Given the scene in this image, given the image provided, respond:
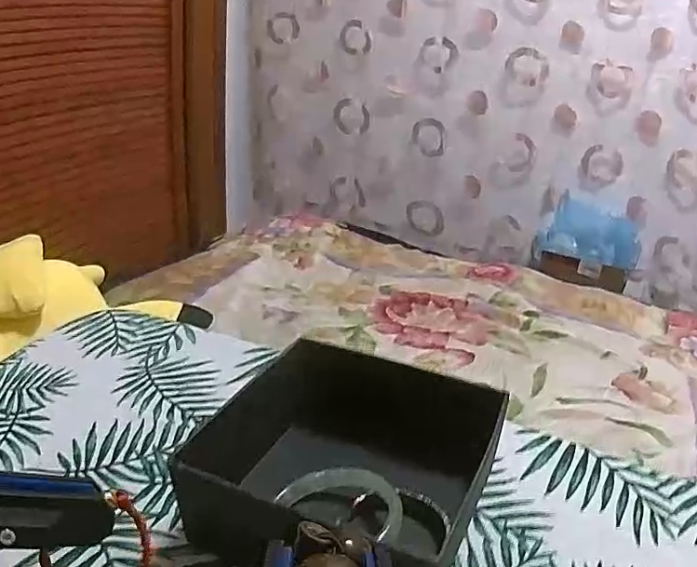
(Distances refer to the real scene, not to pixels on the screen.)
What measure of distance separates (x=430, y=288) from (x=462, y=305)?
105mm

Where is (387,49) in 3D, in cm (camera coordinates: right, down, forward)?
(15.0, -90.0, 205.9)

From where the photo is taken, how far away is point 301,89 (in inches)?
88.34

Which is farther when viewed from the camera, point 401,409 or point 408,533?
point 401,409

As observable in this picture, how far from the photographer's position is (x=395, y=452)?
323 millimetres

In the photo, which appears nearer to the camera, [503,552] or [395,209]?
[503,552]

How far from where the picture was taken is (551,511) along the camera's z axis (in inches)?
11.29

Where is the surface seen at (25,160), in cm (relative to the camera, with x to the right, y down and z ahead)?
(-61.2, -27.2, 97.7)

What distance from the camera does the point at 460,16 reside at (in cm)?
191.6

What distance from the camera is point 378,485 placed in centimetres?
27.5

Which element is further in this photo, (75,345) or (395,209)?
(395,209)

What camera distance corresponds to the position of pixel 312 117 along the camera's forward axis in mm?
2268

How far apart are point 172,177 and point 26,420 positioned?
3.731 ft

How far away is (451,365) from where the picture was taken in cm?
100.6

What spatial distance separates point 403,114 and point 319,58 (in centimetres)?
40.6

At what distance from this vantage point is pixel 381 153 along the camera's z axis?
2.210 m

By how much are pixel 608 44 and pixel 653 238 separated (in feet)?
2.336
